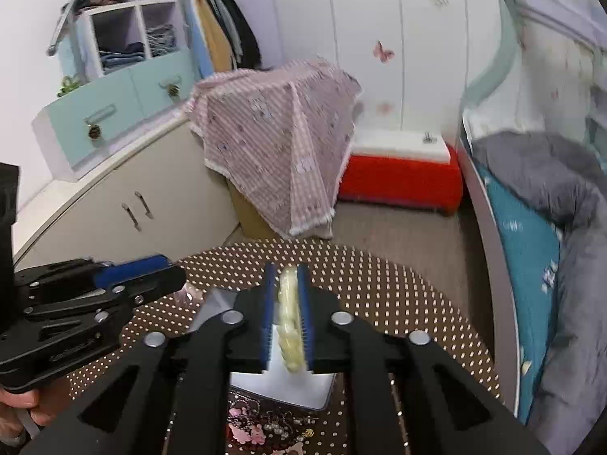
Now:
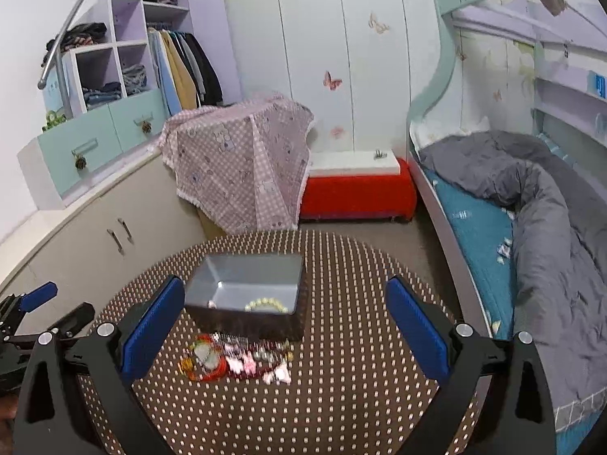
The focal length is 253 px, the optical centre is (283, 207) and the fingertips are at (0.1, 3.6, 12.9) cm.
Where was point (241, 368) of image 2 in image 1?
[247, 439]
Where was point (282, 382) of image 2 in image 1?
out of view
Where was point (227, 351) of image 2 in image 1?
[232, 416]
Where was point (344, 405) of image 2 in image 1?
out of view
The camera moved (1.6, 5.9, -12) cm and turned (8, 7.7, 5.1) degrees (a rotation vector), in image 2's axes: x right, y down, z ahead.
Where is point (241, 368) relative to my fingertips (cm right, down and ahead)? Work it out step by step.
In image 1: (247, 439)
Lens distortion: too large to triangulate
Estimated depth ≈ 24.3 cm
Right of the camera ≈ -4.8 cm
Down from the camera ≈ 18.4 cm
Offset = (right, down, depth) − fingertips = (-4.8, 18.4, 24.3) − (0.1, 3.6, 12.9) = (-4.9, 14.8, 11.4) cm
Between the fingers? no
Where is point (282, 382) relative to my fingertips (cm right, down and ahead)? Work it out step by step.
In image 1: out of view, so can't triangulate
Estimated depth ≈ 23.2 cm
Right of the camera ≈ -0.1 cm
Down from the camera ≈ 19.4 cm
Offset = (right, down, depth) − fingertips = (-0.1, 19.4, 23.2) − (0.1, 3.6, 12.9) = (-0.2, 15.8, 10.3) cm
Between the fingers? no
